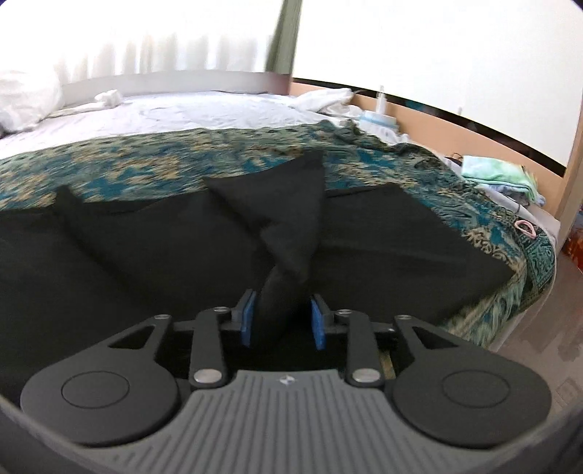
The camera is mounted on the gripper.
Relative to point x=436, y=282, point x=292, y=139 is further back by 348 millimeters.
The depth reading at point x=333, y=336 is 83 millimeters.
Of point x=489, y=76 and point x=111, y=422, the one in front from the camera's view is point x=111, y=422.
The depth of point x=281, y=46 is 1429 millimeters.
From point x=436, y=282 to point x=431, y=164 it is 383 millimeters.
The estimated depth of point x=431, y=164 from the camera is 490 millimeters.
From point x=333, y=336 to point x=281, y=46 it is 1819 millimeters.
